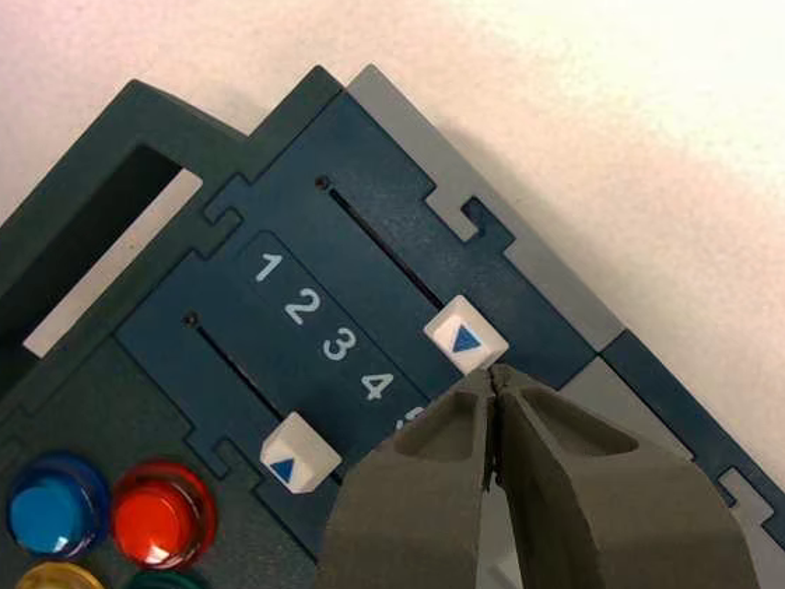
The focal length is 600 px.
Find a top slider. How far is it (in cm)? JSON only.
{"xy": [468, 335], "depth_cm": 15.4}
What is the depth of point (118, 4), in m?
0.257
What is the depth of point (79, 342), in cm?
17.4
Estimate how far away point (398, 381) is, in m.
0.164
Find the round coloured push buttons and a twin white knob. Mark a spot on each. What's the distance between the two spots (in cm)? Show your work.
Round coloured push buttons: pixel (156, 519), depth ≈ 16.6 cm
Twin white knob: pixel (294, 455), depth ≈ 15.4 cm
Offset in the image plane ≈ 4.8 cm
Depth offset = 16.6 - 15.4 = 1.2 cm
Straight-line distance = √(offset in the image plane² + depth offset²) = √(4.8² + 1.2²) = 4.9 cm
